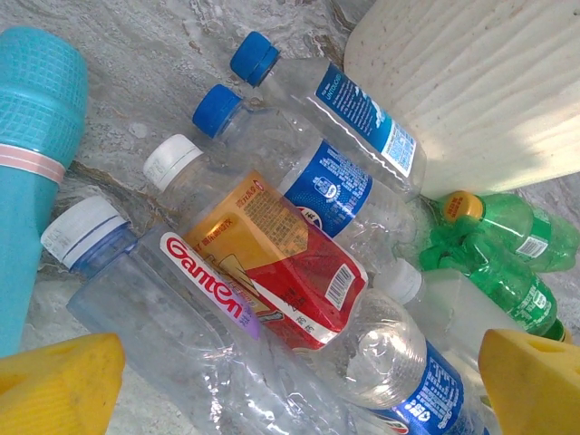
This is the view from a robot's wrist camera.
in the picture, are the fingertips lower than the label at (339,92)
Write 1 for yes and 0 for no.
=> 1
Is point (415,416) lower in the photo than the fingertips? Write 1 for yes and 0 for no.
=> 1
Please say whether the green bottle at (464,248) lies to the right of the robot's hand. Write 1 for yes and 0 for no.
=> 1
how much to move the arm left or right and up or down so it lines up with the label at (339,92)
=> right 2.6 cm and up 4.5 cm
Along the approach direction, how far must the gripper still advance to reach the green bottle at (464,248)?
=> 16.8 cm
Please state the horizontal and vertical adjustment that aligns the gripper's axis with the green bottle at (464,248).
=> right 12.8 cm and down 6.7 cm
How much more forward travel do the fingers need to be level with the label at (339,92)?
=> 17.8 cm
